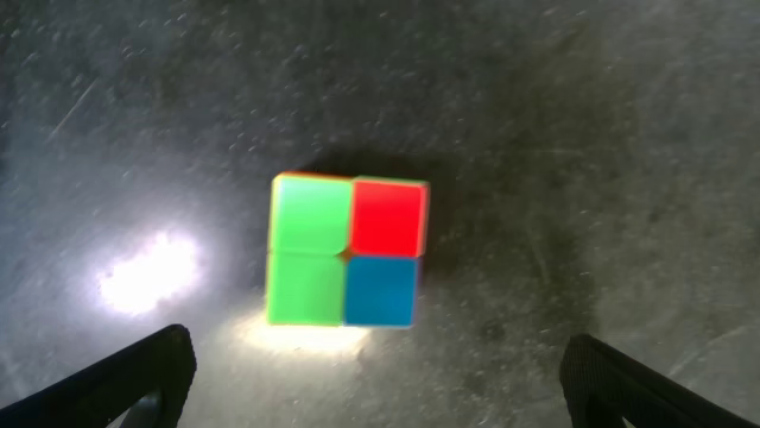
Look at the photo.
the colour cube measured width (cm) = 5.1
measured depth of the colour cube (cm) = 12.8
